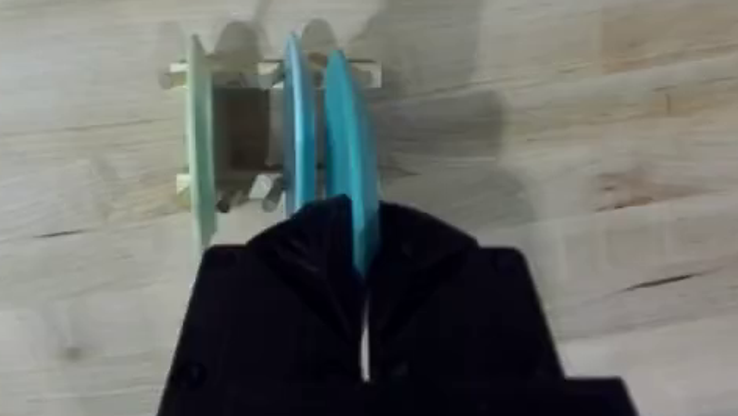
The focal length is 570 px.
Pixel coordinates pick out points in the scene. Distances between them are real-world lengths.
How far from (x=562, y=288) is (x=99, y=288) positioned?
1.027ft

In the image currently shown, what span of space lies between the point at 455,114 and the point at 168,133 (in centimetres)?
18.4

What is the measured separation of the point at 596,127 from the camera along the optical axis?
374 mm

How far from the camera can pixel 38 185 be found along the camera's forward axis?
360 millimetres

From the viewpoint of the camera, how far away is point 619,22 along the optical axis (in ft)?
1.174

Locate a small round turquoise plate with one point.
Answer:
(352, 168)

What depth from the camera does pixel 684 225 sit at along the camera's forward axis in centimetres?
39.5

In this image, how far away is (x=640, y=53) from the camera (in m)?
0.363

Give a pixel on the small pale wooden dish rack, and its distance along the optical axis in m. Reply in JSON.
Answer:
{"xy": [227, 135], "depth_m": 0.355}

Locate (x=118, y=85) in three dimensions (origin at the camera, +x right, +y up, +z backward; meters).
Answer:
(-0.156, 0.076, -0.348)

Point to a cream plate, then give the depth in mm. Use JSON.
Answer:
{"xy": [199, 149], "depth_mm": 246}

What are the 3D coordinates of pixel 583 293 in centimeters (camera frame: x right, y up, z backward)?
(14.9, -5.9, -40.4)

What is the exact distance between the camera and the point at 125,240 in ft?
1.224

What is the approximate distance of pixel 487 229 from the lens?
38.7 centimetres

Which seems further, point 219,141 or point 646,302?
point 646,302

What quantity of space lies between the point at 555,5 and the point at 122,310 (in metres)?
0.344

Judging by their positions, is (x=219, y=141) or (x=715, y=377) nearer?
(x=219, y=141)

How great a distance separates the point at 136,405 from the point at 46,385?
0.062 m

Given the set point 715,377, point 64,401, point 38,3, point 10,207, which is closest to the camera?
point 38,3

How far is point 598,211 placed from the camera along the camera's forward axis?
0.389m
